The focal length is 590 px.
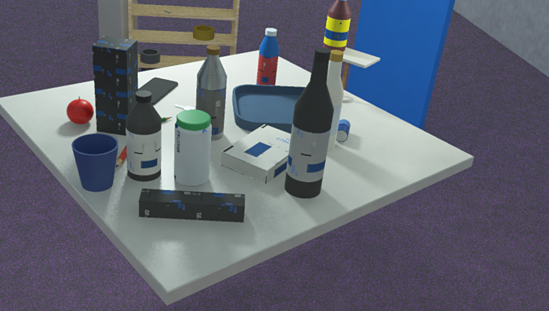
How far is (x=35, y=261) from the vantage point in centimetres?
210.8

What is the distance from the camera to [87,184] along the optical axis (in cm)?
113.3

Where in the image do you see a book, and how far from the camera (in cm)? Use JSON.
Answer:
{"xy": [259, 154], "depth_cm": 126.7}

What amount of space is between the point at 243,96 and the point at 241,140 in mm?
306

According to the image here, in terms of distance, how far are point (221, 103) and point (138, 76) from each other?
42.3 centimetres

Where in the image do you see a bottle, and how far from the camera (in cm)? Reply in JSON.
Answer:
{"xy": [144, 139], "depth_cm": 114.4}

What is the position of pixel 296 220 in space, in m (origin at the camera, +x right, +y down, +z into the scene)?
(0.041, 0.124, 1.128)

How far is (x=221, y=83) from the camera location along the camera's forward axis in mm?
1306

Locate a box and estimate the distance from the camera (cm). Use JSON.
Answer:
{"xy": [114, 82], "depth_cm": 128.5}

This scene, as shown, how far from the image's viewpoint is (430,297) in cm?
215.0

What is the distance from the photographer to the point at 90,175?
3.665ft

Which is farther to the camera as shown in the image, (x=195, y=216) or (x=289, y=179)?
(x=289, y=179)

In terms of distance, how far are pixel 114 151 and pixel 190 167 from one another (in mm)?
146

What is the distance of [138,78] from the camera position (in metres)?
1.638

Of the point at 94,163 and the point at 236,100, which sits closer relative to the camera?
the point at 94,163

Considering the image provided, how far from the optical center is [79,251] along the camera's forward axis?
2.179 meters

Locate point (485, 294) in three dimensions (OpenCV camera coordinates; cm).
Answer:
(78.4, 51.5, 219.6)

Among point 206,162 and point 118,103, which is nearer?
point 206,162

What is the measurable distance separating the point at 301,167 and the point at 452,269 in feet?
4.506

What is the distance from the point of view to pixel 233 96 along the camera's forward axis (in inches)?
60.35
